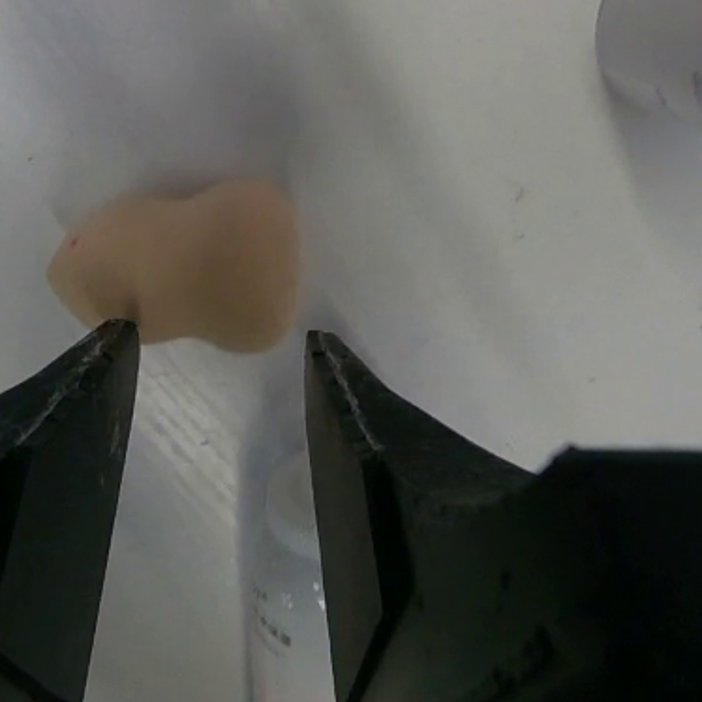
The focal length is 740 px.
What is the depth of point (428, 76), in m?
0.172
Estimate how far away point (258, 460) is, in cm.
21.1
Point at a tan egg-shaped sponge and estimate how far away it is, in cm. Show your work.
Position in the image: (201, 265)
Endpoints: (49, 266), (299, 266)
Size in pixels = 299 − 49 = 250 px
Physical size ≈ 5.6 cm
Distance from the camera = focal length × physical size ÷ size in pixels = 740 × 5.6 ÷ 250 = 16.6 cm
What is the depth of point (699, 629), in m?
0.029
